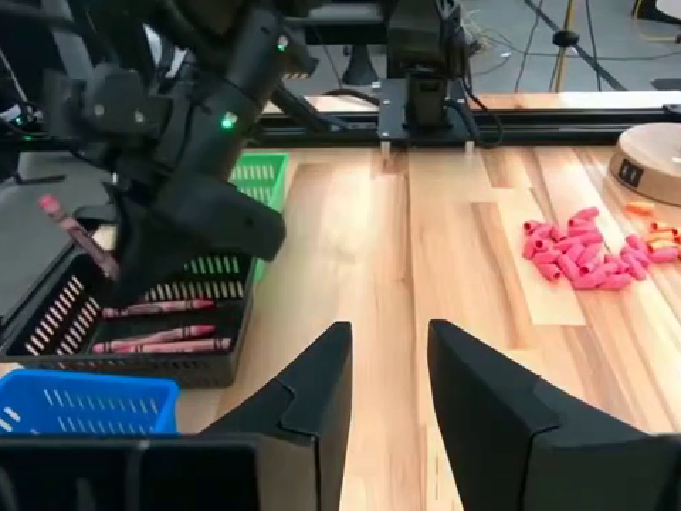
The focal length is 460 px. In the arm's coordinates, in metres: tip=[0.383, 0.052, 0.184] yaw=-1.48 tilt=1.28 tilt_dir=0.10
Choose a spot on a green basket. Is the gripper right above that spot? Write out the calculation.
Green basket: at (258, 175)
Where the gripper would land: below the picture
Error right in the picture: about -0.115 m
Error up in the picture: about 0.367 m
Picture right, in the arm's axes = (cos(yaw), sin(yaw)) = (cos(-1.48), sin(-1.48)) = (0.091, -0.996)
Picture up, in the arm's axes = (-sin(yaw), cos(yaw)) = (0.996, 0.091)
Move = error right * picture right + error up * picture up = -0.115 * (0.091, -0.996) + 0.367 * (0.996, 0.091) = (0.355, 0.148) m
New position = tip + move = (0.383, 0.052) + (0.355, 0.148) = (0.738, 0.200) m
Distance to move = sqrt(0.355^2 + 0.148^2) = 0.385 m
Lined up (within 0.02 m)? 0.385 >= 0.02, so no
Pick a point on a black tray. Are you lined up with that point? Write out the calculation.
Black tray: at (50, 338)
Where the gripper would land: below the picture
Error right in the picture: about -0.233 m
Error up in the picture: about 0.150 m
Picture right, in the arm's axes = (cos(yaw), sin(yaw)) = (cos(-1.48), sin(-1.48)) = (0.091, -0.996)
Picture up, in the arm's axes = (-sin(yaw), cos(yaw)) = (0.996, 0.091)
Move = error right * picture right + error up * picture up = -0.233 * (0.091, -0.996) + 0.150 * (0.996, 0.091) = (0.128, 0.246) m
New position = tip + move = (0.383, 0.052) + (0.128, 0.246) = (0.511, 0.298) m
Distance to move = sqrt(0.128^2 + 0.246^2) = 0.277 m
Lined up (within 0.02 m)? 0.277 >= 0.02, so no
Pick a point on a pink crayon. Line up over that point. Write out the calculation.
Pink crayon: at (548, 270)
Where the gripper would land: below the picture
Error right in the picture: about 0.154 m
Error up in the picture: about 0.235 m
Picture right, in the arm's axes = (cos(yaw), sin(yaw)) = (cos(-1.48), sin(-1.48)) = (0.091, -0.996)
Picture up, in the arm's axes = (-sin(yaw), cos(yaw)) = (0.996, 0.091)
Move = error right * picture right + error up * picture up = 0.154 * (0.091, -0.996) + 0.235 * (0.996, 0.091) = (0.248, -0.132) m
New position = tip + move = (0.383, 0.052) + (0.248, -0.132) = (0.631, -0.080) m
Distance to move = sqrt(0.248^2 + (-0.132)^2) = 0.281 m
Lined up already (within 0.02 m)? 0.281 >= 0.02, so no
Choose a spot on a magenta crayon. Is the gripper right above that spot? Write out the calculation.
Magenta crayon: at (158, 307)
Where the gripper would land: below the picture
Error right in the picture: about -0.178 m
Error up in the picture: about 0.202 m
Picture right, in the arm's axes = (cos(yaw), sin(yaw)) = (cos(-1.48), sin(-1.48)) = (0.091, -0.996)
Picture up, in the arm's axes = (-sin(yaw), cos(yaw)) = (0.996, 0.091)
Move = error right * picture right + error up * picture up = -0.178 * (0.091, -0.996) + 0.202 * (0.996, 0.091) = (0.185, 0.196) m
New position = tip + move = (0.383, 0.052) + (0.185, 0.196) = (0.568, 0.248) m
Distance to move = sqrt(0.185^2 + 0.196^2) = 0.270 m
Lined up (within 0.02 m)? 0.270 >= 0.02, so no
